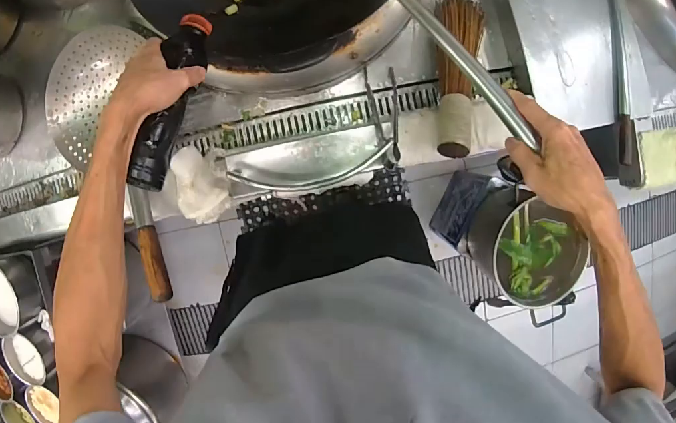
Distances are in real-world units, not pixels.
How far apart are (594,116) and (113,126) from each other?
0.719 m

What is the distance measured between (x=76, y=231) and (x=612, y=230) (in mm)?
481

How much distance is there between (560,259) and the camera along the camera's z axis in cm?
88.3

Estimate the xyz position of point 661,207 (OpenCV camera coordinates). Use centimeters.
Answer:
(145.8, 0.2, 140.5)

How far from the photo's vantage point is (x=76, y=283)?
0.297 meters

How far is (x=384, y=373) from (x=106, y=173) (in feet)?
0.948

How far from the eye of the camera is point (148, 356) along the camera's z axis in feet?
4.315

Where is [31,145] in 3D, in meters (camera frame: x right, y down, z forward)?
(-0.632, -0.131, 0.665)

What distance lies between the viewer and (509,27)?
24.05 inches

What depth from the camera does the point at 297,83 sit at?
0.644 metres

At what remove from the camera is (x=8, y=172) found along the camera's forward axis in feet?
2.184

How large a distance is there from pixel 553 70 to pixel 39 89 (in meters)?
0.981

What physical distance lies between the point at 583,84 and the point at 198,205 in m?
0.668

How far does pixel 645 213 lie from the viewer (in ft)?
4.557

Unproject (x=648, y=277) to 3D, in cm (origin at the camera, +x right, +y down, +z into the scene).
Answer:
(132.6, 29.2, 135.3)

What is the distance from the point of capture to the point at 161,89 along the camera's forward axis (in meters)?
0.363

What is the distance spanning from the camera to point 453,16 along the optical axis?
593mm
